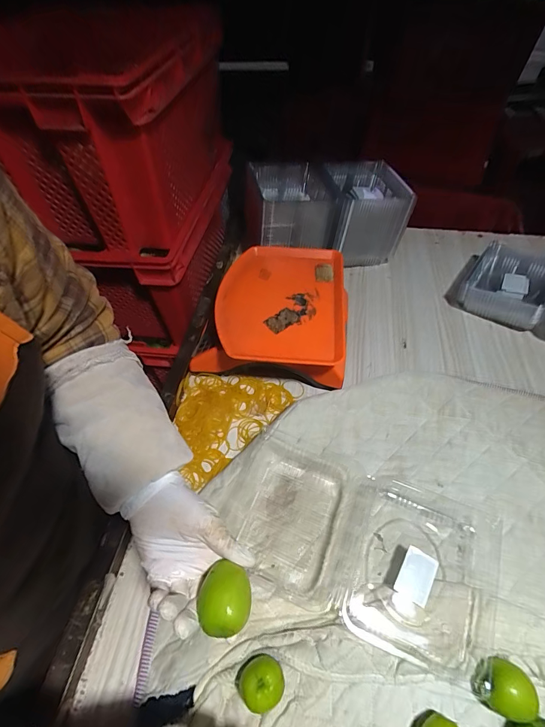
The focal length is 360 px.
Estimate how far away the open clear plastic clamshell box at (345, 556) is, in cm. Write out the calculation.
Endpoints: (241, 518), (481, 601)
Real span ≈ 35.1 cm
Apparent span = √((481 - 241)² + (601 - 518)²) = 254 px
Distance from the camera = focal length × real span / apparent span = 360 × 35.1 / 254 = 49.7 cm
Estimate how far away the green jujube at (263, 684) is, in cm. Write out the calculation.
Endpoints: (261, 654), (261, 714)
Real span ≈ 6.8 cm
Apparent span = 714 - 654 = 60 px
Distance from the camera = focal length × real span / apparent span = 360 × 6.8 / 60 = 40.8 cm
